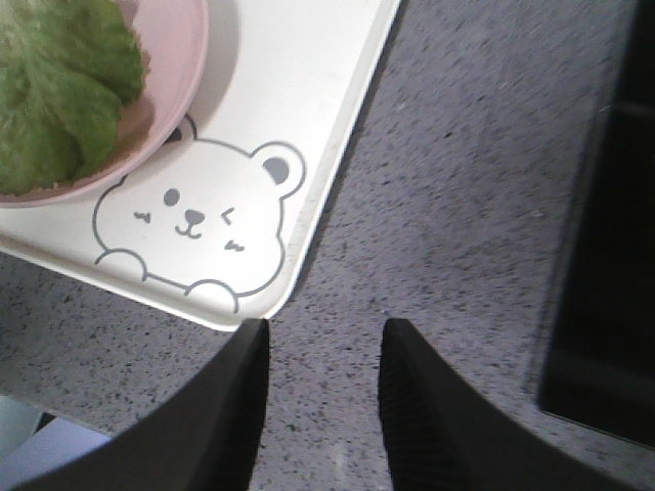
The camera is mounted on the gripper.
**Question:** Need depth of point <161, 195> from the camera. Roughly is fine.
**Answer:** around 11 inches

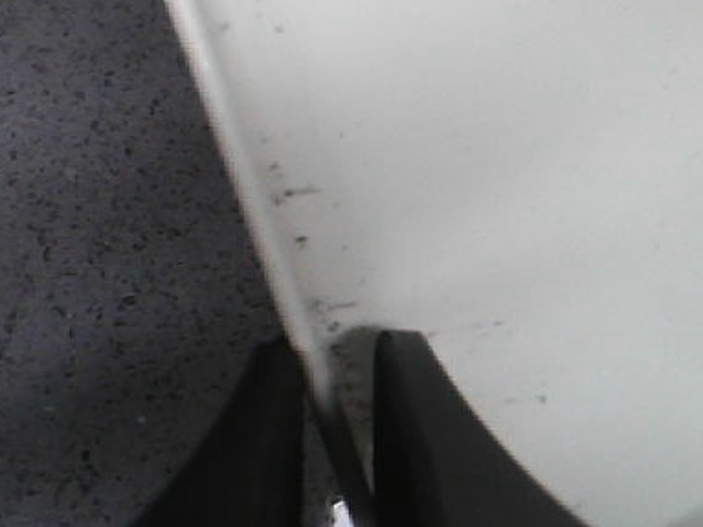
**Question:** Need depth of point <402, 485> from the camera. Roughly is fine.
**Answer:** around 4 inches

